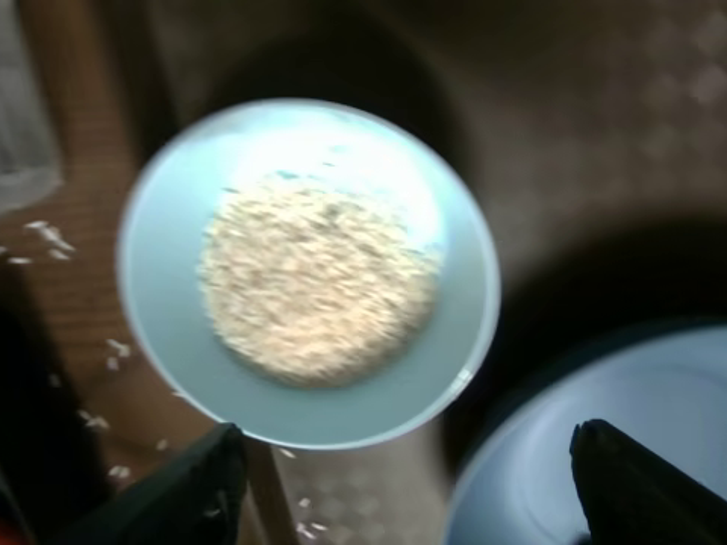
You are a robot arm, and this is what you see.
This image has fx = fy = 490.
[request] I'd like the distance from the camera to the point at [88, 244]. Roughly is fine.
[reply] 214 millimeters.
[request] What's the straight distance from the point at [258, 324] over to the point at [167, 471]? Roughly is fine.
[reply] 122 millimeters.
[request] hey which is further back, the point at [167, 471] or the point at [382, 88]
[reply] The point at [382, 88].
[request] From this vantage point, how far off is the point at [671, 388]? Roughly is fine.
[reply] 205 millimeters.
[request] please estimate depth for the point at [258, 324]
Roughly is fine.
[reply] 194 millimeters.
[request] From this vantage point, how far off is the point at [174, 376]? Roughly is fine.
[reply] 174 millimeters.
